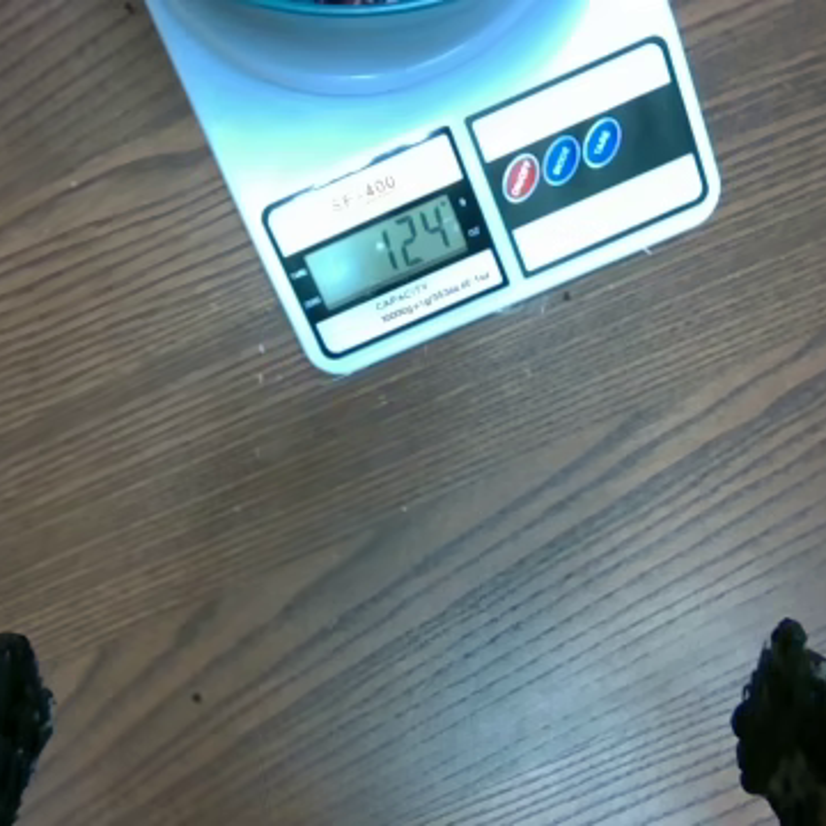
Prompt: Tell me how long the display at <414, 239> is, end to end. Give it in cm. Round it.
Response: around 5 centimeters

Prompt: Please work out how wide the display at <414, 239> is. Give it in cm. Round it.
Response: around 2 centimeters

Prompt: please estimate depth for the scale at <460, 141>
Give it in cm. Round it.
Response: around 24 centimeters

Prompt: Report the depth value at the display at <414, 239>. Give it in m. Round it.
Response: around 0.25 meters

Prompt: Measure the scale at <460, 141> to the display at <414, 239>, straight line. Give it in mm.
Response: around 35 millimeters

